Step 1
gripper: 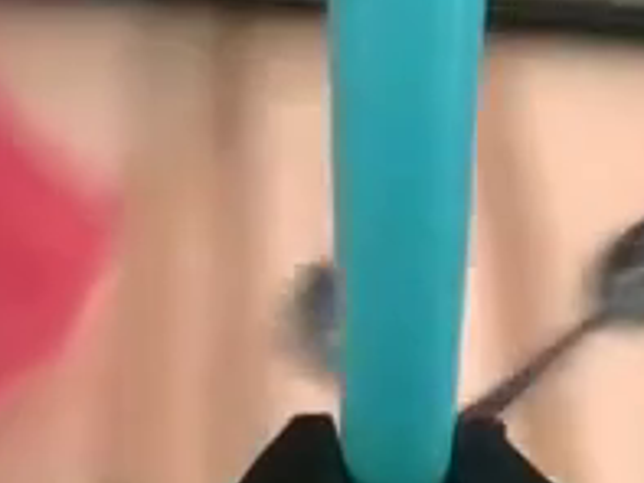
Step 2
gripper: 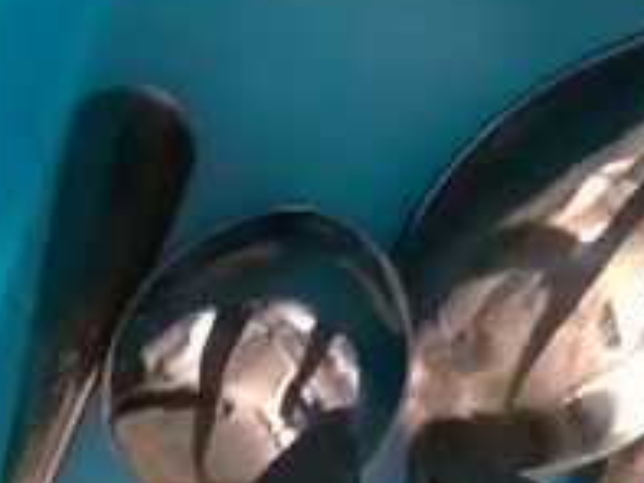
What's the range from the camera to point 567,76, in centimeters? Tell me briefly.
I'd say 12.8 cm.

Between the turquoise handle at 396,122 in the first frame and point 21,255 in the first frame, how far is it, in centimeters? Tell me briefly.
Looks like 39.8 cm.

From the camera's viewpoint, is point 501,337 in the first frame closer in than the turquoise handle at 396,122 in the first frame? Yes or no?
no

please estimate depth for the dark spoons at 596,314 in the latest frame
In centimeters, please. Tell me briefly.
11.7 cm.

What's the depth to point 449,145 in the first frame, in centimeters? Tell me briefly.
Maybe 7.8 cm.

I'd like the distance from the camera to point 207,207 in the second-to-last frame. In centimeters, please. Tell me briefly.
The camera is 48.9 cm from point 207,207 in the second-to-last frame.

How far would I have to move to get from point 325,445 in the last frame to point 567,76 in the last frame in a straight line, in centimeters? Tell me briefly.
Roughly 5.7 cm.

